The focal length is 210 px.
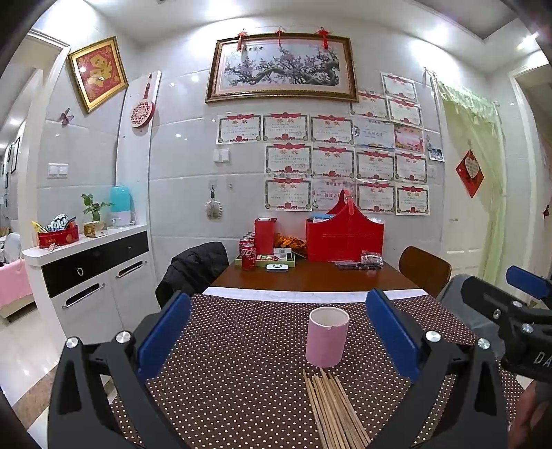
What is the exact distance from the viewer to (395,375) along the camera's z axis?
0.310 m

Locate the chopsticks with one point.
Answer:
(331, 411)

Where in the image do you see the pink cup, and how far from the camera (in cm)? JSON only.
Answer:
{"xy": [327, 340], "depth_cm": 35.2}

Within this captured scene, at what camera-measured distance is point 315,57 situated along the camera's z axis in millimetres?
1058

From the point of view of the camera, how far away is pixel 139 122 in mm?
1128

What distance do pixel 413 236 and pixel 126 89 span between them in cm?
248.6

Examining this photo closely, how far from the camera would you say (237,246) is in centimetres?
130.9

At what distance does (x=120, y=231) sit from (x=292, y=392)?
4.190 ft

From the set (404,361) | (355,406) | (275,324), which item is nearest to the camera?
(404,361)

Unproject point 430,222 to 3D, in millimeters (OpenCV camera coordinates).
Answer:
(1059, -57, 1199)

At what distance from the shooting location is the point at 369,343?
43.1 centimetres

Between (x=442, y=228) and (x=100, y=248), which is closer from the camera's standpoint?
(x=100, y=248)

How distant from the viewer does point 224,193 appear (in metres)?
1.263

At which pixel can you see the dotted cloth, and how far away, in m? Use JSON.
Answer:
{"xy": [242, 363], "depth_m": 0.383}

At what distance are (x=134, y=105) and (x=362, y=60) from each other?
5.523 ft

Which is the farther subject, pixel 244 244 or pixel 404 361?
pixel 244 244

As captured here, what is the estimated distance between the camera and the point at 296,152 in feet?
3.919

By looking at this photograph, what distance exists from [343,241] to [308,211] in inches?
11.71

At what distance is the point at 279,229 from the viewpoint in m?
1.275

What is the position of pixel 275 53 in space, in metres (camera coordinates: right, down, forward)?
(-0.015, -1.205, 1.069)
